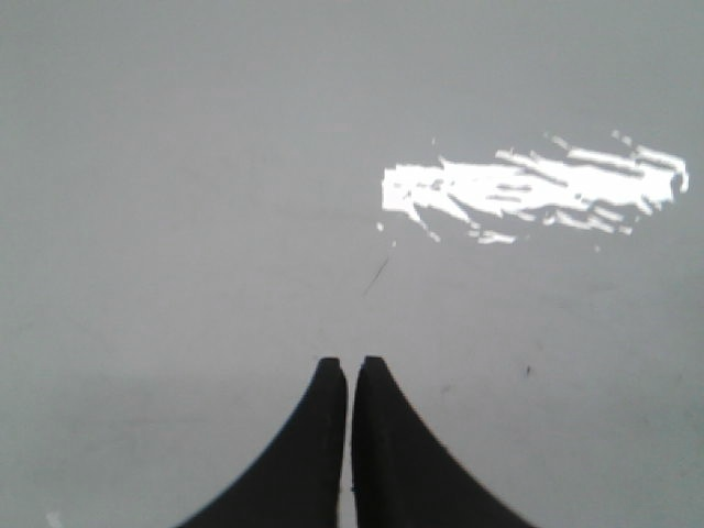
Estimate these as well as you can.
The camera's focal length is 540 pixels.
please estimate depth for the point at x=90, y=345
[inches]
Approximately 7.9 in.
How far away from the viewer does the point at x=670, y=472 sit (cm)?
Approximately 19.2 cm.
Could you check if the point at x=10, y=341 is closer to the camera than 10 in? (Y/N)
Y.
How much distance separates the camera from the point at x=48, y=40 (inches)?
Approximately 9.6 in.
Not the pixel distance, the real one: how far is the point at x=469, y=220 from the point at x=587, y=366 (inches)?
Approximately 2.8 in.
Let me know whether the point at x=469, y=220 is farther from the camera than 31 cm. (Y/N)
N.
